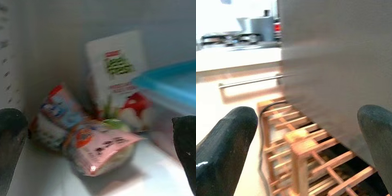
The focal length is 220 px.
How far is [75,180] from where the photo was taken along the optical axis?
0.662ft

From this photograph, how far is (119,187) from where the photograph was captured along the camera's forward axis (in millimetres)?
196

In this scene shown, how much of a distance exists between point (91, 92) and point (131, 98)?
5.1 cm

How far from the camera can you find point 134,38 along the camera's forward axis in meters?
0.248

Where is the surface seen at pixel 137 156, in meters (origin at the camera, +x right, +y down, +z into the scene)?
(0.040, 0.059, 0.229)

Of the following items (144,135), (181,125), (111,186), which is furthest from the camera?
(144,135)

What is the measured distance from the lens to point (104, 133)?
8.97 inches

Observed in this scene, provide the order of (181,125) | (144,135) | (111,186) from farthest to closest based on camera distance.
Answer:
1. (144,135)
2. (111,186)
3. (181,125)

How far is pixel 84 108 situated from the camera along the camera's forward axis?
0.911ft

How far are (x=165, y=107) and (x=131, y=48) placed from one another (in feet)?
0.243

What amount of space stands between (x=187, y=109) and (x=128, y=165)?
0.076m

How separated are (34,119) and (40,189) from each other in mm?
81

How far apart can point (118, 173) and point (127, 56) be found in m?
0.123

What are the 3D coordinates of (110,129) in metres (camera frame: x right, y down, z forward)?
(0.013, 0.033, 0.239)

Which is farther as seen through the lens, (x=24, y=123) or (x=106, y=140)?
(x=106, y=140)

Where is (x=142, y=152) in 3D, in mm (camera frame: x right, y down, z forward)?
(46, 56, 234)

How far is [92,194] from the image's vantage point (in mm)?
190

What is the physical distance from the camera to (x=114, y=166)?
0.701ft

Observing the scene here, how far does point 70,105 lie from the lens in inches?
9.82

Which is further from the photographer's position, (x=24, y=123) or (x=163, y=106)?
(x=163, y=106)

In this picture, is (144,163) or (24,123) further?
(144,163)

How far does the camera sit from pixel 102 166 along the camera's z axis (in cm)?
20.2

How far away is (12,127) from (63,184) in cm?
13.5
